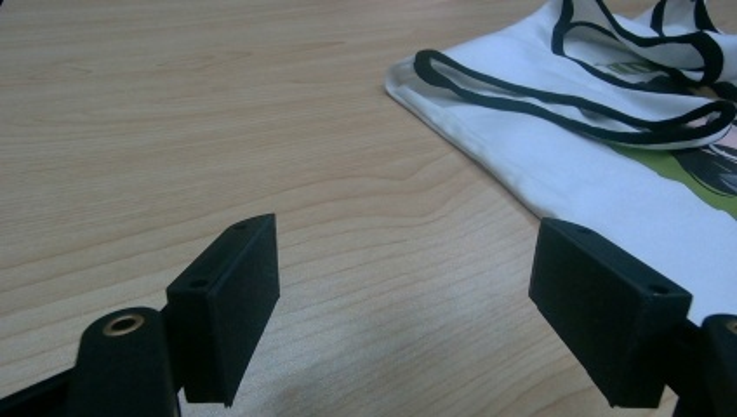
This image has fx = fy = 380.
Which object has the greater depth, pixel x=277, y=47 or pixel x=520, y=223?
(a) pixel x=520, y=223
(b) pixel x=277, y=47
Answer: (b) pixel x=277, y=47
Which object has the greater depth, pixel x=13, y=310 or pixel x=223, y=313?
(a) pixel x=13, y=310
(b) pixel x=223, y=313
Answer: (a) pixel x=13, y=310
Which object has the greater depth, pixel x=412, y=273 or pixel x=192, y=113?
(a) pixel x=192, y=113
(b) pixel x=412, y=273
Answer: (a) pixel x=192, y=113
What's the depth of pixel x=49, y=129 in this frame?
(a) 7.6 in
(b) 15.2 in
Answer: (a) 7.6 in
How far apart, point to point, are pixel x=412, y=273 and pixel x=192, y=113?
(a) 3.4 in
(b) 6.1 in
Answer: (b) 6.1 in
